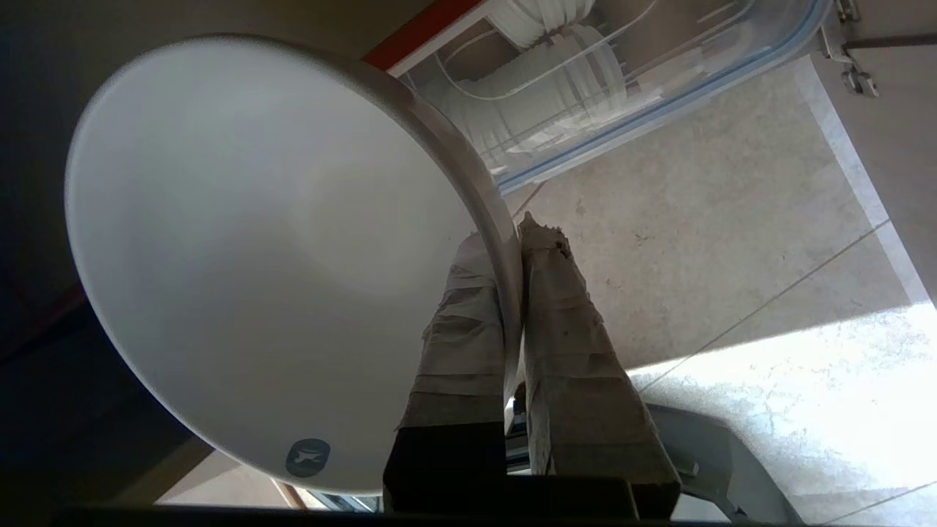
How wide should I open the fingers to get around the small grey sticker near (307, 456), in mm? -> 12
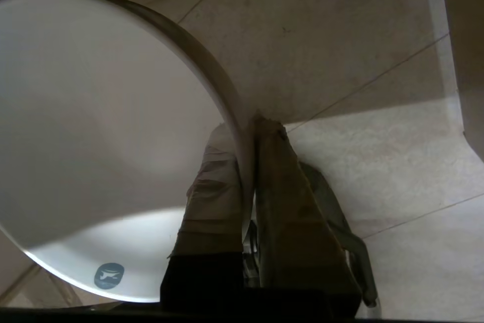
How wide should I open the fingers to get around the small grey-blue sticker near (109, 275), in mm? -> 13
